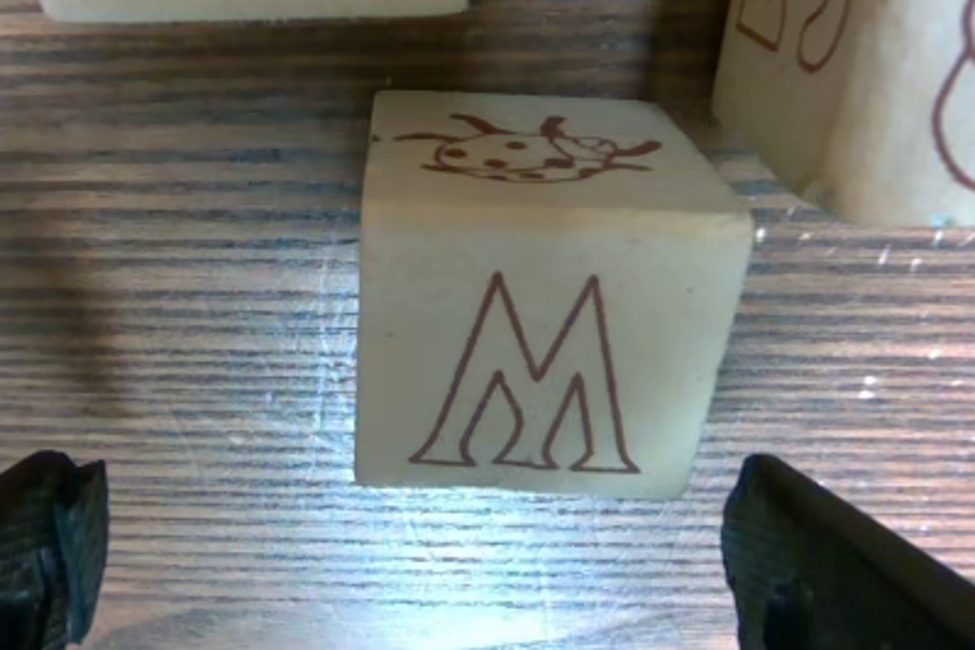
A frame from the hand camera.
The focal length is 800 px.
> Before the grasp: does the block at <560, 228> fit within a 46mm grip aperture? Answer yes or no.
Yes.
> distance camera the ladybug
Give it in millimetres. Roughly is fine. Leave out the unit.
71
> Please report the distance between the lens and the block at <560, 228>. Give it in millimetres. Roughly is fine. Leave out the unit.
62
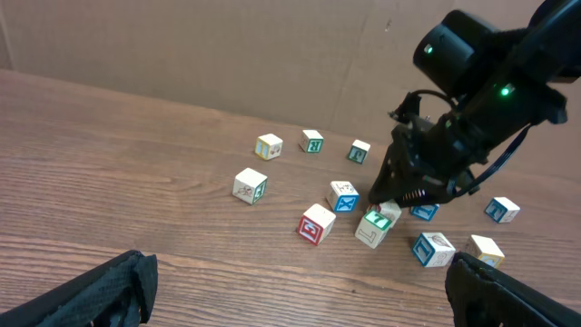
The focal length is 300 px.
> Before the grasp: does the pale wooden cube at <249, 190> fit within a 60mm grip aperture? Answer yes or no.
Yes.
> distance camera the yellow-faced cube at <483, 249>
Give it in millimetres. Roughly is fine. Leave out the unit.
356
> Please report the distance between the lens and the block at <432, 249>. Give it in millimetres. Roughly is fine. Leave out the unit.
338
